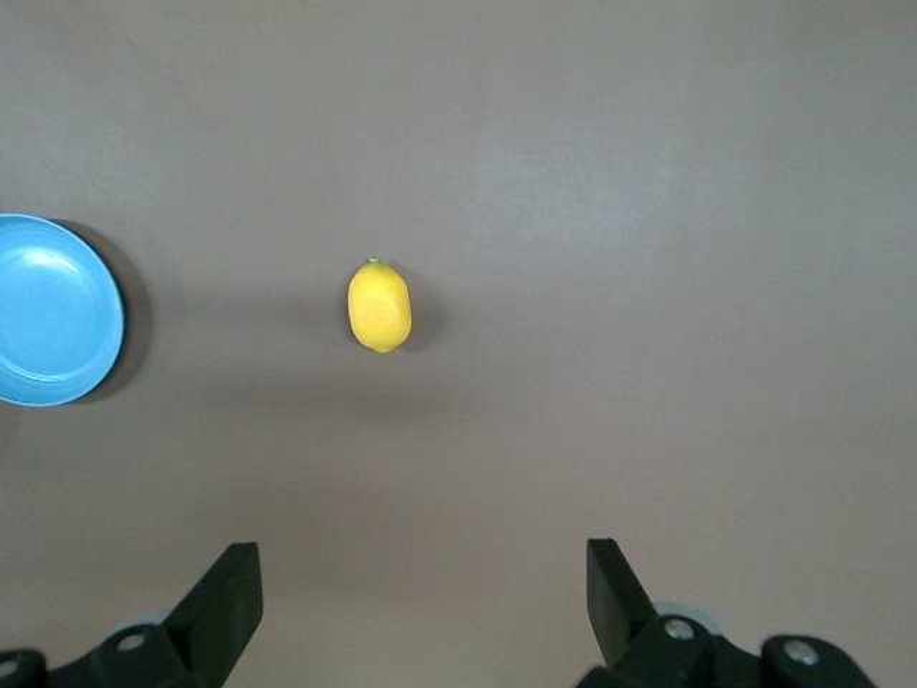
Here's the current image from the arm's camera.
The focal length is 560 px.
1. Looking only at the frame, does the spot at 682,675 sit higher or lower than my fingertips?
In the frame, the spot at 682,675 appears lower than the fingertips.
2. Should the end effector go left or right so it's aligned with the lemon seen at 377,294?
In this image, the lemon seen at 377,294 sits on the gripper's left.
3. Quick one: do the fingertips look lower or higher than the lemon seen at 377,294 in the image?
The fingertips are lower in the image.
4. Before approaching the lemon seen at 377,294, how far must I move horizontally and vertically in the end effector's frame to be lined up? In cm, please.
The in-plane displacement from the gripper axis to the lemon seen at 377,294 amounts to 6.6 cm to the left and 6.6 cm up.
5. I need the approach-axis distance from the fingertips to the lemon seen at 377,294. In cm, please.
The forward offset of the lemon seen at 377,294 from the gripper's fingertips along the approach axis is 37.6 cm.
